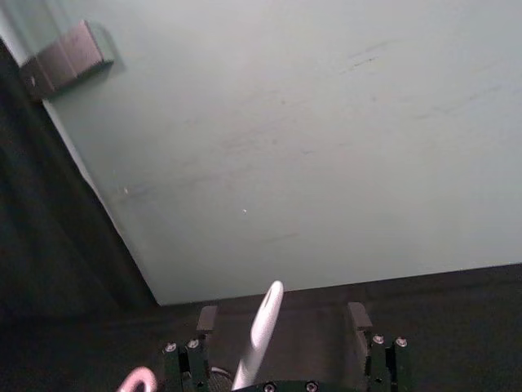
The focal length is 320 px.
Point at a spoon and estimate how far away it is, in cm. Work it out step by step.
Position in the image: (263, 331)
Edge pixels: (250, 334), (269, 340)
Apparent size = √((269 - 250)² + (340 - 334)²) = 20 px
Real size ≈ 1.1 cm
Distance from the camera = focal length · real size / apparent size = 320 · 1.1 / 20 = 17.6 cm
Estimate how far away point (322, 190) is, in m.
0.713
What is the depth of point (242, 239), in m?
0.824
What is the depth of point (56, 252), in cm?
85.5
